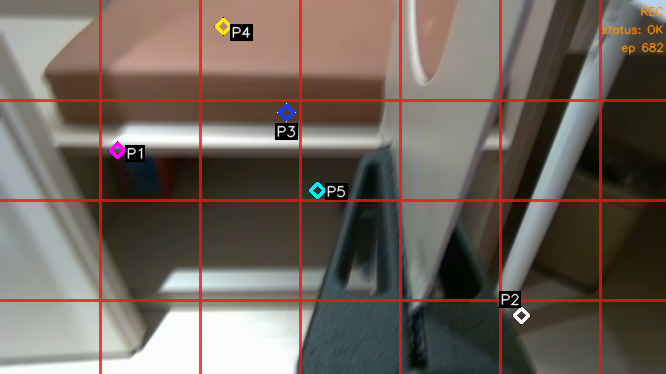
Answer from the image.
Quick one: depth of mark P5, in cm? about 112.2 cm
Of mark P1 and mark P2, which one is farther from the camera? mark P2
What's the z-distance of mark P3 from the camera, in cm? about 69.6 cm
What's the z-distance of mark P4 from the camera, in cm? about 76.9 cm
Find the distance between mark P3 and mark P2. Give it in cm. about 66.8 cm
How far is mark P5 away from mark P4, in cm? about 48.0 cm
